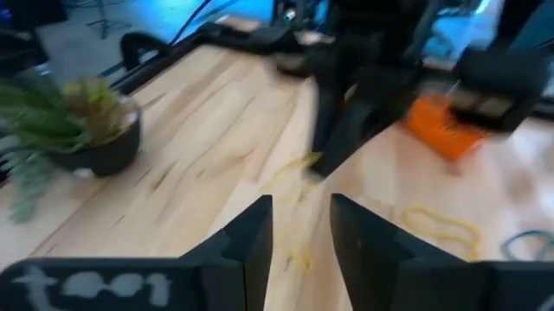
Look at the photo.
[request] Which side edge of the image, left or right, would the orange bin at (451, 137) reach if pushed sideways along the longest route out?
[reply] left
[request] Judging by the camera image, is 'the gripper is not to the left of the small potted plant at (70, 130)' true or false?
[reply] true
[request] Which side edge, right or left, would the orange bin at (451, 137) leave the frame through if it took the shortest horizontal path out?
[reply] right
